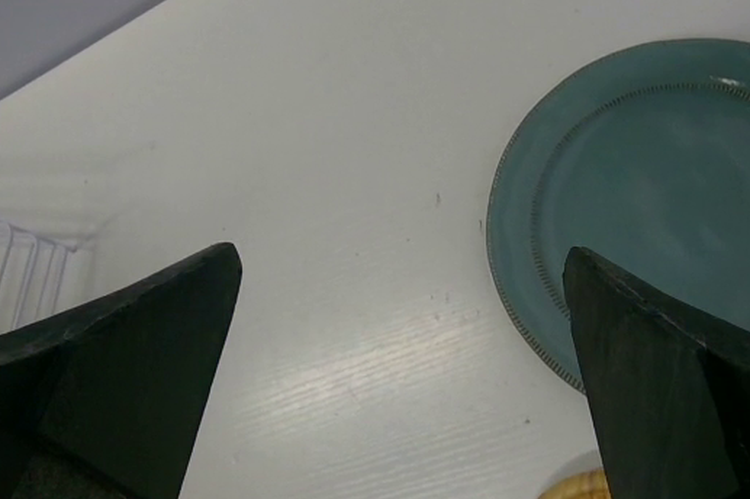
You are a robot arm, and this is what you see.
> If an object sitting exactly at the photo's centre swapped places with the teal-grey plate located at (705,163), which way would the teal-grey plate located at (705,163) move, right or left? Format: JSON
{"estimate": "left"}
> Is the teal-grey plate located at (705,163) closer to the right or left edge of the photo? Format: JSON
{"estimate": "right"}
